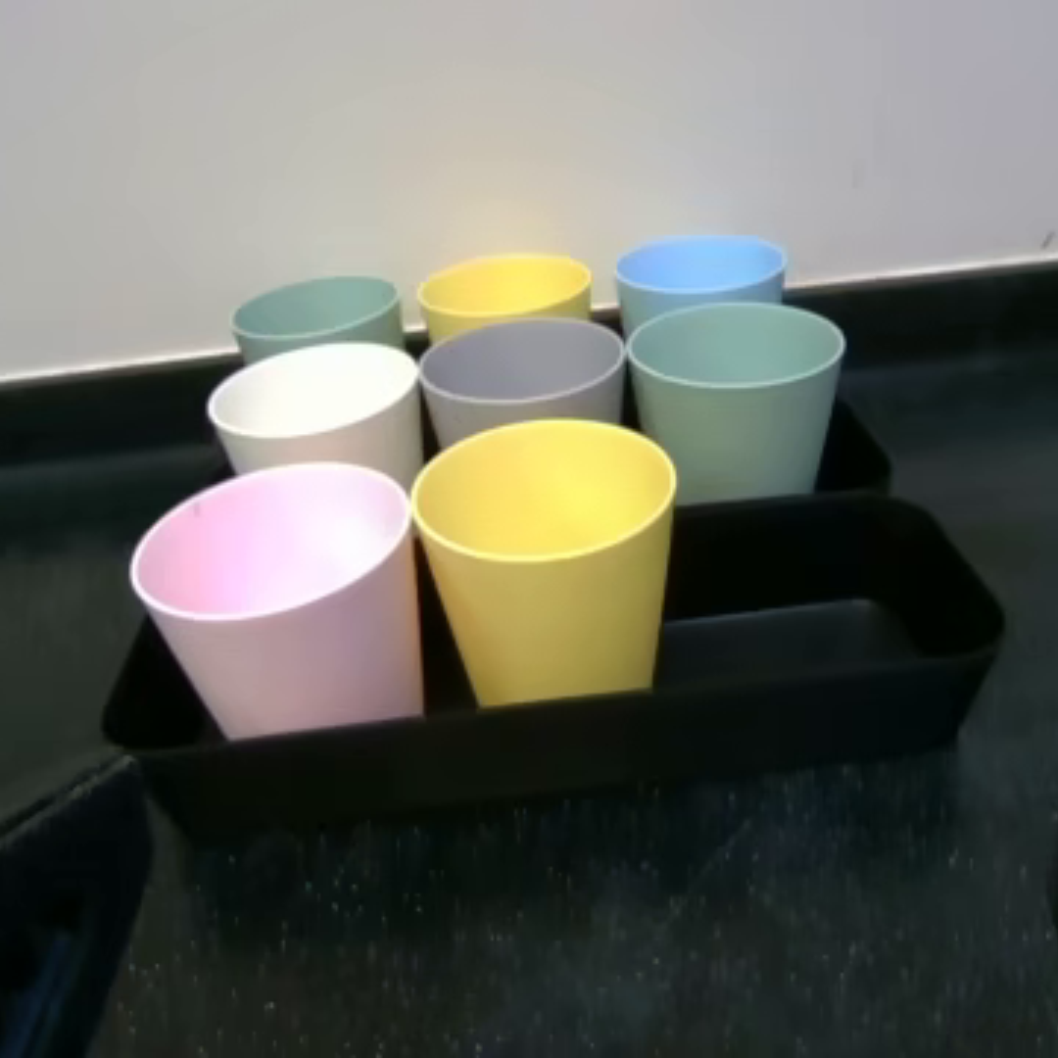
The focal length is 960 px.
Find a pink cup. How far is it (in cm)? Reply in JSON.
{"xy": [271, 562], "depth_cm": 28.3}
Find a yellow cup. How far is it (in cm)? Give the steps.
Location: (548, 495)
Endpoints: (536, 421), (568, 695)
Span in pixels = sqrt((568 - 536)^2 + (695 - 421)^2) = 276 px
True span ≈ 8.1 cm
Depth = focal length * true span / span in pixels = 960 * 8.1 / 276 = 28.2 cm
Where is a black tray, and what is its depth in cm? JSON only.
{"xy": [836, 615], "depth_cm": 33.3}
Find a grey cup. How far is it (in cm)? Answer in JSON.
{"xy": [527, 368], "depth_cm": 36.3}
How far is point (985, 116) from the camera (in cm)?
45.2
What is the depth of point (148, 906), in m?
0.260
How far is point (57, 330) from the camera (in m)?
0.463
